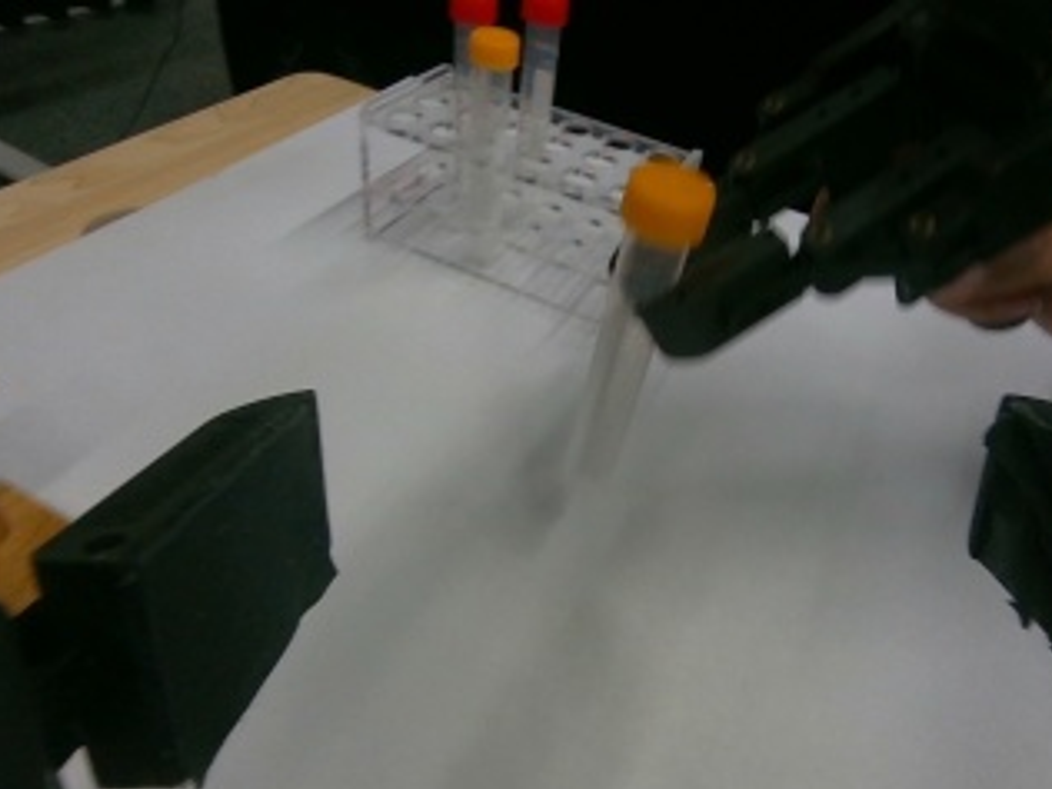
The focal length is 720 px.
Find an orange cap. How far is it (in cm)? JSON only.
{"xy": [667, 201], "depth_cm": 16.4}
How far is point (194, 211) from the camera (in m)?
0.391
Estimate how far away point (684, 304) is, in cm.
17.9
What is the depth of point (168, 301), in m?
0.336
